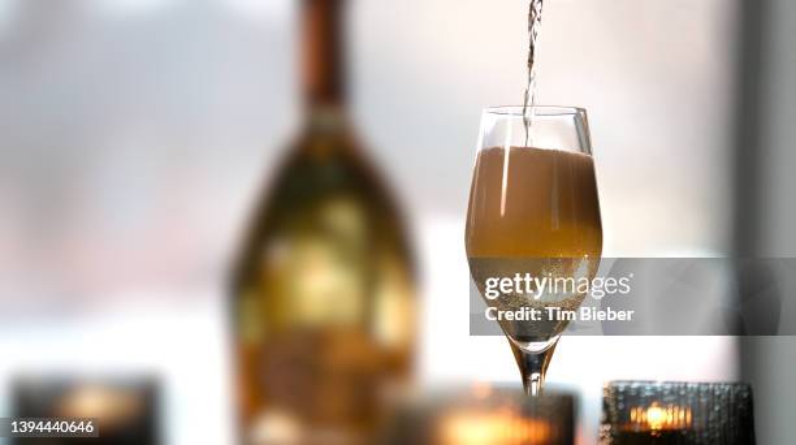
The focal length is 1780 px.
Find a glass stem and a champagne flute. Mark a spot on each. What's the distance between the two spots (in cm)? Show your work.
Glass stem: at (533, 366), depth ≈ 82.8 cm
Champagne flute: at (533, 224), depth ≈ 79.2 cm
Gap across the image ≈ 6.6 cm
Depth gap = 82.8 − 79.2 = 3.6 cm
Distance = √(gap across the image² + depth gap²) = √(6.6² + 3.6²) = 7.5 cm
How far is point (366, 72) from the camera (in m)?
1.019
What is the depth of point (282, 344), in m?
0.994
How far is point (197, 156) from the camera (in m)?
1.029
